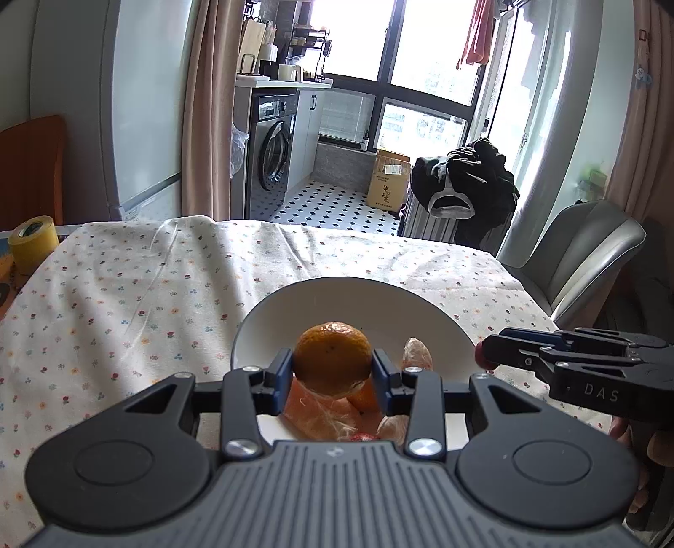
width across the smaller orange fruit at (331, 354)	3.3cm
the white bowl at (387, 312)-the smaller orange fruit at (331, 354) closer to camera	the smaller orange fruit
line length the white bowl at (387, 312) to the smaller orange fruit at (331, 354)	18.6cm
